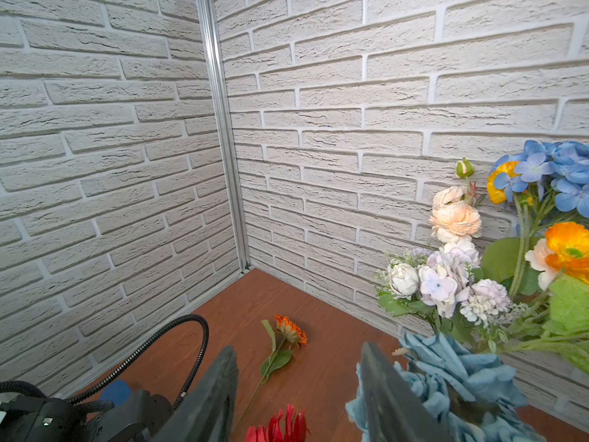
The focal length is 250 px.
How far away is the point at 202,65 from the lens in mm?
738

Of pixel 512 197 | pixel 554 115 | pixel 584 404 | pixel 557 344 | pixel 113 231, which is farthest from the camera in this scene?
pixel 113 231

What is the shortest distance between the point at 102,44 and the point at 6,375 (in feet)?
2.32

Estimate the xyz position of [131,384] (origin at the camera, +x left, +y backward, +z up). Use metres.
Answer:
(0.383, -0.600, -0.361)

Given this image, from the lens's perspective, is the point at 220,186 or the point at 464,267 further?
the point at 220,186

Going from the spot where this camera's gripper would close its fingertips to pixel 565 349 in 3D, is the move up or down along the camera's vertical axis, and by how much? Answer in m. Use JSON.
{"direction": "down", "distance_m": 0.061}

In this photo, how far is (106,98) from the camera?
0.57 metres

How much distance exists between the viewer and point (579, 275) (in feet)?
0.75

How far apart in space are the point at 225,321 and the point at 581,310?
73.2 centimetres

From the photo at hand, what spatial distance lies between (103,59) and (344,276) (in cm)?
78.0

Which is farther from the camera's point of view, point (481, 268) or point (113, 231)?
point (113, 231)

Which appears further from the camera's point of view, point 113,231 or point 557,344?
point 113,231

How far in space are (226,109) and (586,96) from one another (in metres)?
0.80

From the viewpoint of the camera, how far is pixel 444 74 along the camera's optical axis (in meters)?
0.43

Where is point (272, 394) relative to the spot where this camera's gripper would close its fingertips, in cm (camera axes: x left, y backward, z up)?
(4.9, -45.7, -30.7)

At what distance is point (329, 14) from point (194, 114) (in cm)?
45.5

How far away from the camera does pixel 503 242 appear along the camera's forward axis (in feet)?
1.12

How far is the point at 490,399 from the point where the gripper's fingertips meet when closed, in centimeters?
17.7

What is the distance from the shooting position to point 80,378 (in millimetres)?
663

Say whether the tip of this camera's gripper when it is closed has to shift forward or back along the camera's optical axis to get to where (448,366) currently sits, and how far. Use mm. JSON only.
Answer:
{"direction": "forward", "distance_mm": 93}

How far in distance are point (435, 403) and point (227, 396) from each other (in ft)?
0.46

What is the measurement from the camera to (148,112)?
64.8 centimetres

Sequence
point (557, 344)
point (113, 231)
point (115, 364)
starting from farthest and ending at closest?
point (115, 364), point (113, 231), point (557, 344)

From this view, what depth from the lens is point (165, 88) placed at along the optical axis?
2.197 feet

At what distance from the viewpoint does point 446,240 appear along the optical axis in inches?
15.98

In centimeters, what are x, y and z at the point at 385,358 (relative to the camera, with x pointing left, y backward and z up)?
(-3.1, -8.6, -4.4)

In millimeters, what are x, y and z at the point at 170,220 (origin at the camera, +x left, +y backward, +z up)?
(374, -760, 1)
